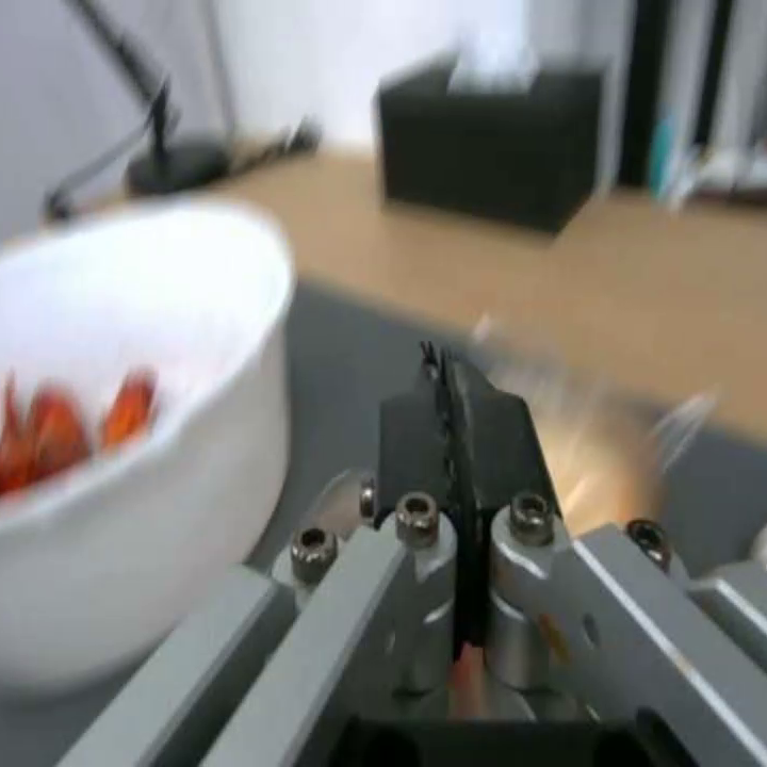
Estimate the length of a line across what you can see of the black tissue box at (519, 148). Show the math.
Real span ≈ 22.8 cm
Edges: (380, 141), (596, 152)
Apparent span = sqrt((596 - 380)^2 + (152 - 141)^2) = 216 px
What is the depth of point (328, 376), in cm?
37.4
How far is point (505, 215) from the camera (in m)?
0.513
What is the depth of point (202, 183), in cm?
68.9
